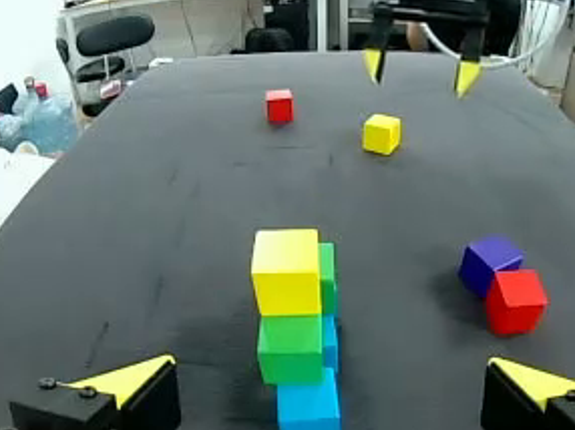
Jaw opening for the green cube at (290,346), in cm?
3.0 centimeters
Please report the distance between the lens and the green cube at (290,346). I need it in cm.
18.8 centimeters
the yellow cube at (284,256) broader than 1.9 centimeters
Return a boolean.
True
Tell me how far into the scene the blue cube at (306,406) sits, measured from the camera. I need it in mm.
192 millimeters
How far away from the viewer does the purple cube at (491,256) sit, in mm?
274 millimeters
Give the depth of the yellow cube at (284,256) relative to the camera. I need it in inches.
7.6 inches
